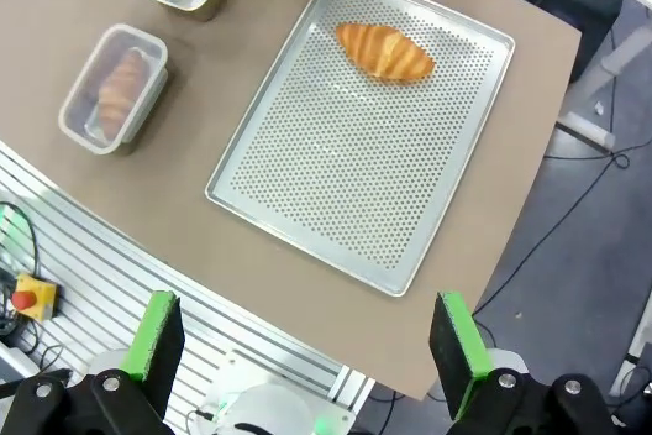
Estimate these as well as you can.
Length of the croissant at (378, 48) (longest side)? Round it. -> 12 cm
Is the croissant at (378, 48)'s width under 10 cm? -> Yes
